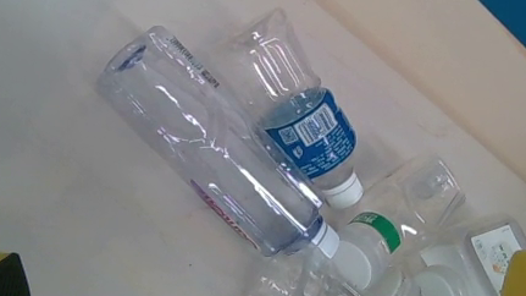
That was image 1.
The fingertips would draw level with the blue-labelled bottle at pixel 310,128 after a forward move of 23 cm.
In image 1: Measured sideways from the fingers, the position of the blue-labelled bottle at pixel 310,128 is 4 cm to the right.
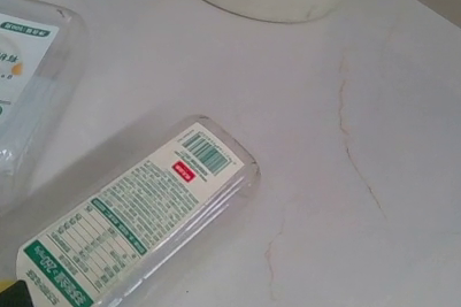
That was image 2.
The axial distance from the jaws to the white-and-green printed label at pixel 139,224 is 10 cm.
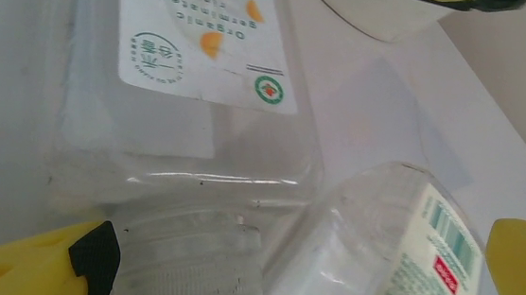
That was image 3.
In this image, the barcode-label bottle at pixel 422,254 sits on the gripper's right.
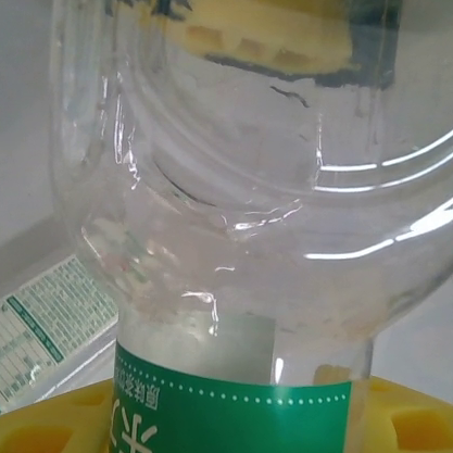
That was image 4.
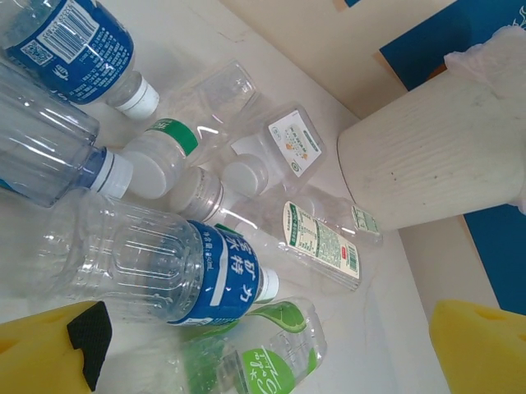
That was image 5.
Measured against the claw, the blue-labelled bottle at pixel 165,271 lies left.
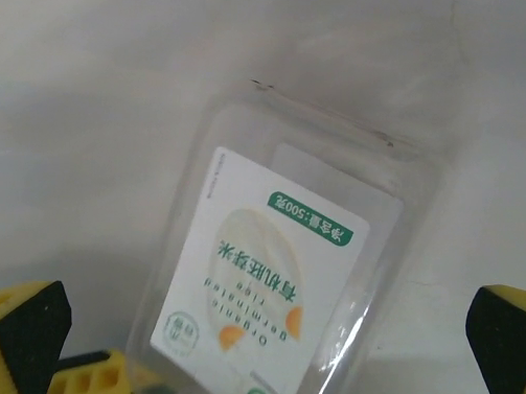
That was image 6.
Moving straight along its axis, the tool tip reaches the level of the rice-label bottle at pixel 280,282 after 3 cm.
